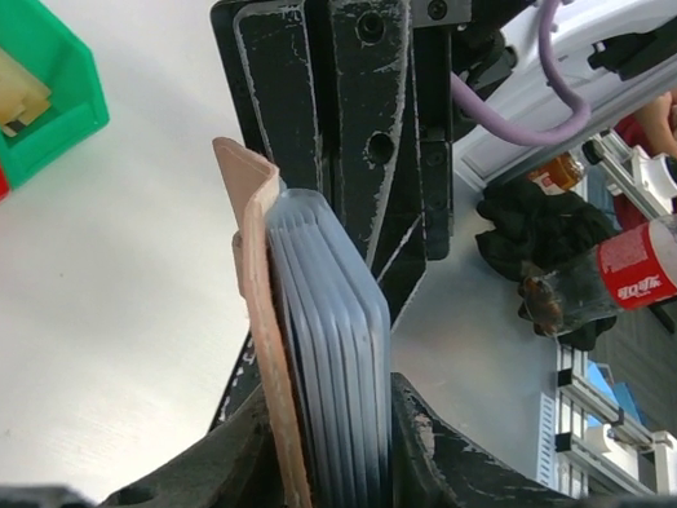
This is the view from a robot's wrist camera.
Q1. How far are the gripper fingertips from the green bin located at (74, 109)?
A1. ~17.5 inches

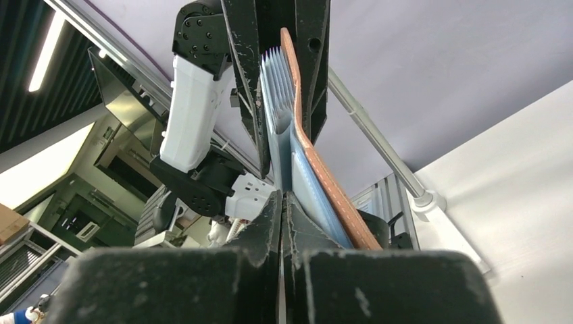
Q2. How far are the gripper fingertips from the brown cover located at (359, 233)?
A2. ~2.6 inches

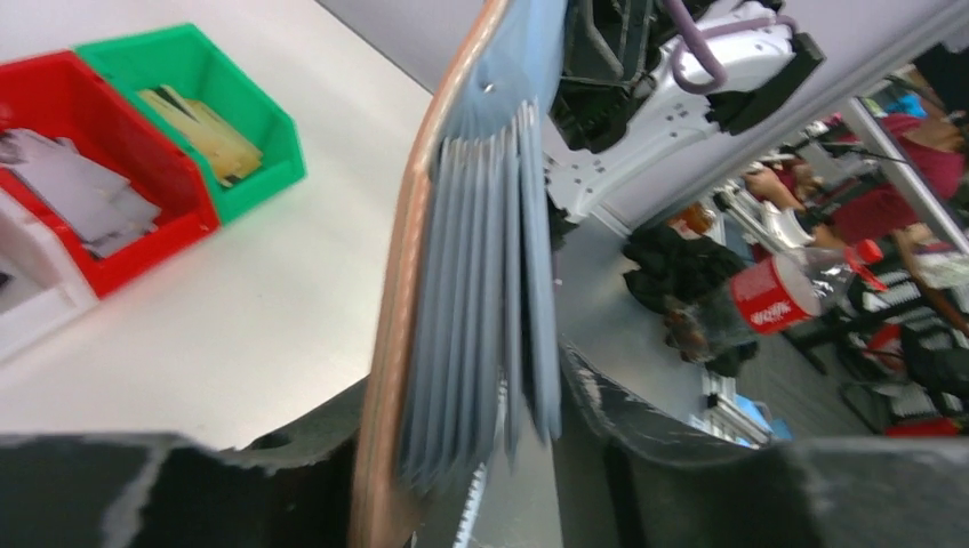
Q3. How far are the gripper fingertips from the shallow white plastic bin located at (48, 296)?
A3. ~15.0 inches

